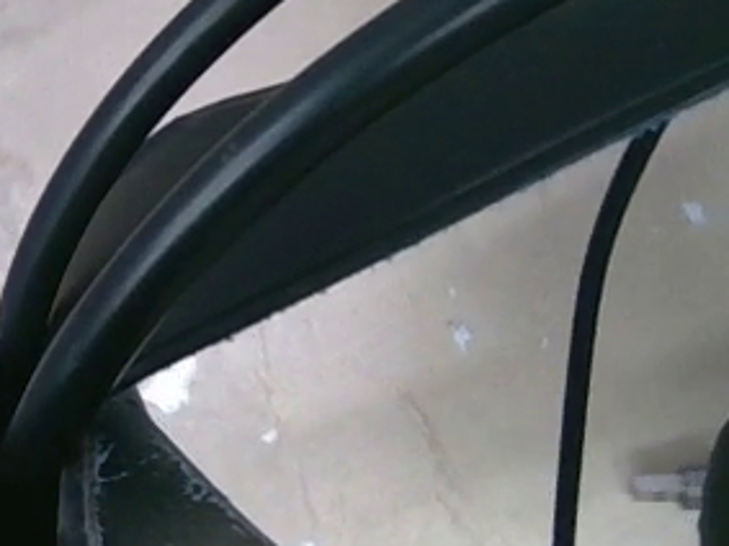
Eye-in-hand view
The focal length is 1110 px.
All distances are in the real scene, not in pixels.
How long would a straight line from pixel (78, 354) to pixel (45, 477) be? roughly 0.013 metres
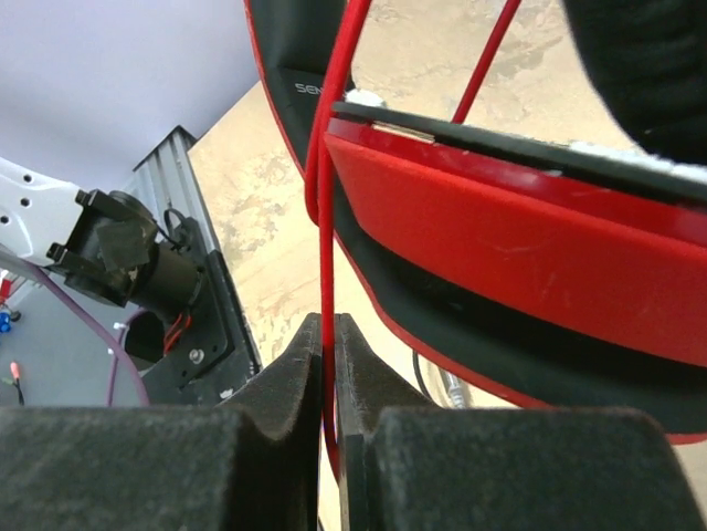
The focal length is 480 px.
How long would a straight line from pixel (495, 174) to pixel (551, 201) be? roughly 0.009 metres
